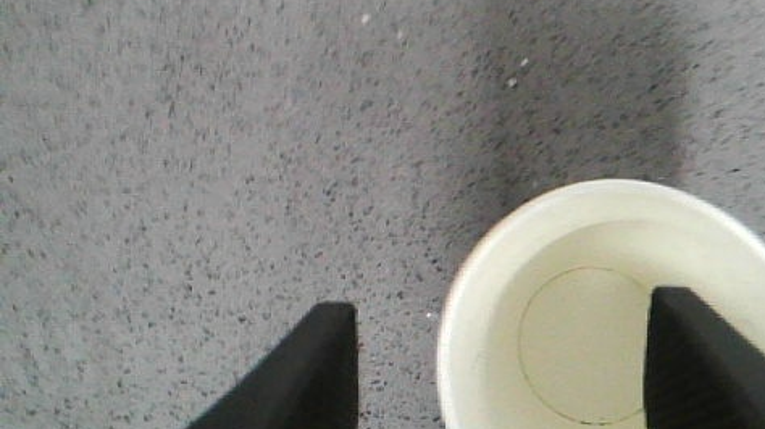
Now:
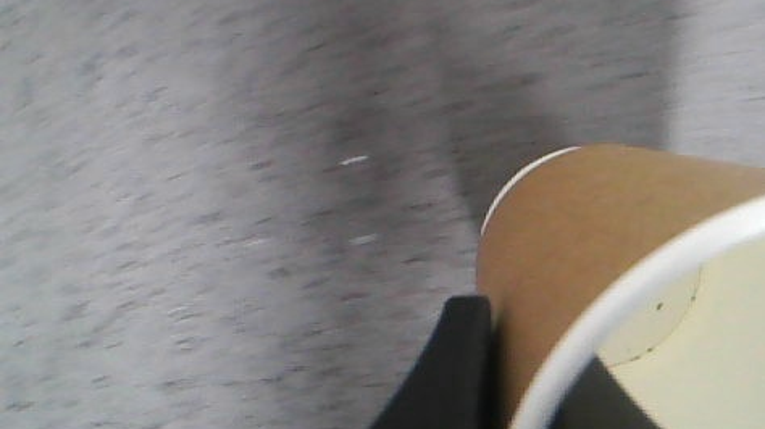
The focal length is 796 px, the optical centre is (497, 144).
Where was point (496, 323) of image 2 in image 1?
on the gripper
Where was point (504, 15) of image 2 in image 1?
[599, 164]
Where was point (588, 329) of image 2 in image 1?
moved
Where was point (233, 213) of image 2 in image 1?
[412, 293]
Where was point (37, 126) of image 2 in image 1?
[293, 231]
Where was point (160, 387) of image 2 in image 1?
hidden
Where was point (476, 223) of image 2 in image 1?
hidden
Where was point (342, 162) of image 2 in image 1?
hidden
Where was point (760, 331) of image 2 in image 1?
hidden
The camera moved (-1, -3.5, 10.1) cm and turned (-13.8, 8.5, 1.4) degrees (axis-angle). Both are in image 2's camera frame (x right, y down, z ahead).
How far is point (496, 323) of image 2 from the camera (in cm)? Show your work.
In image 1: it moves with the camera, so can't triangulate
Depth by eye ≈ 11.2 cm
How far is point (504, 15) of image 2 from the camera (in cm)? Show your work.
In image 1: (599, 164)
Lens distortion: small
With the camera's turn undone = (599, 164) rotated by (13.8, -8.5, -1.4) degrees = (479, -31)
Parallax in y = -31 - 15 = -46 px
Pixels from centre = -31 - 144 = -175 px
Depth = (focal length * move down - pixels from centre * move ahead) / parallax = (796 * (-3.5) - (-175) * 10.1) / (-46) = (-2786 - (-1767.5)) / (-46) = -1018.5 / (-46) = 22.1 cm
